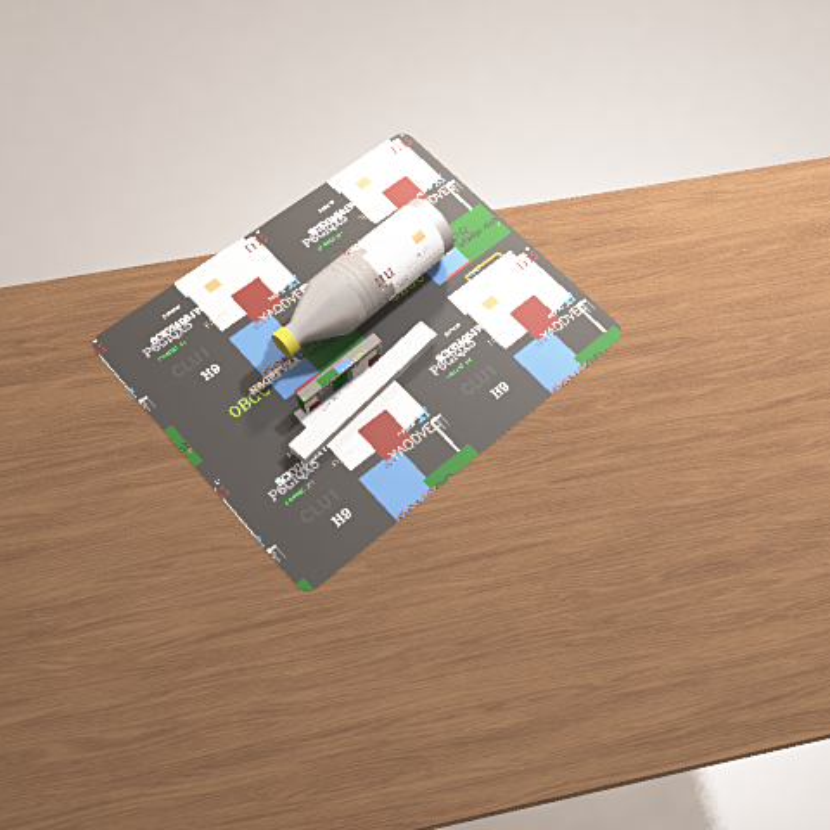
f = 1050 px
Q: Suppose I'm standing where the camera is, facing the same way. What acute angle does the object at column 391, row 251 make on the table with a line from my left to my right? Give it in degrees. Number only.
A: 44
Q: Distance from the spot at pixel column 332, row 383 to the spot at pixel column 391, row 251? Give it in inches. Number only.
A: 6.0
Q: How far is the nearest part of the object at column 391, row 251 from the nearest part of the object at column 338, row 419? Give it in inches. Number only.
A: 1.5
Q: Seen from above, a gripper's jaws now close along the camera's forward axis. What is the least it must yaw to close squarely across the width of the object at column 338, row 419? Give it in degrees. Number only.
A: 48
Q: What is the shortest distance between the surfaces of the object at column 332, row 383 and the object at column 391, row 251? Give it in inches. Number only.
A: 0.7
